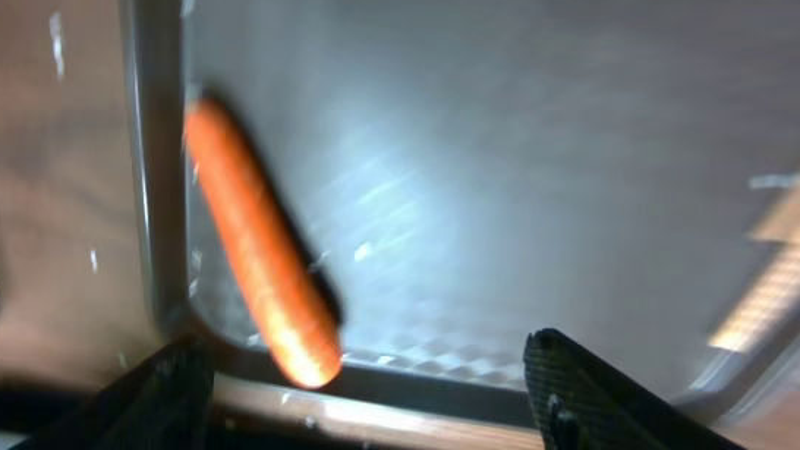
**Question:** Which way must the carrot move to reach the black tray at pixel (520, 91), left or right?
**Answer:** right

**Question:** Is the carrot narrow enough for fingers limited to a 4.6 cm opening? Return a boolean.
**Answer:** true

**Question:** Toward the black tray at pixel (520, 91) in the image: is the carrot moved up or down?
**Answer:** up

